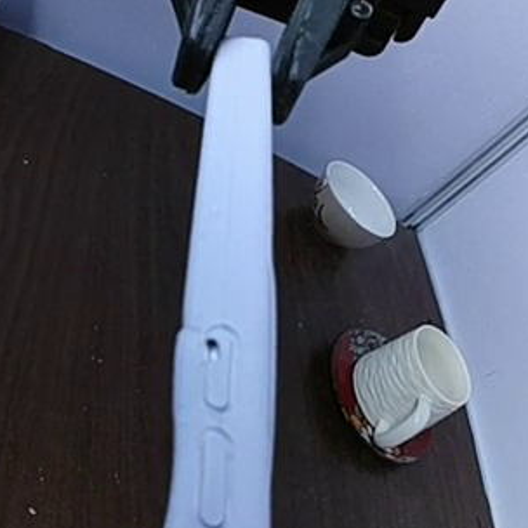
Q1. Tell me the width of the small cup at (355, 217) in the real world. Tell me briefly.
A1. Around 10.1 cm across.

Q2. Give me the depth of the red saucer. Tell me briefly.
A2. 62.0 cm from the camera.

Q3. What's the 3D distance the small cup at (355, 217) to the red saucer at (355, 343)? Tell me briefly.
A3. Roughly 14.7 cm.

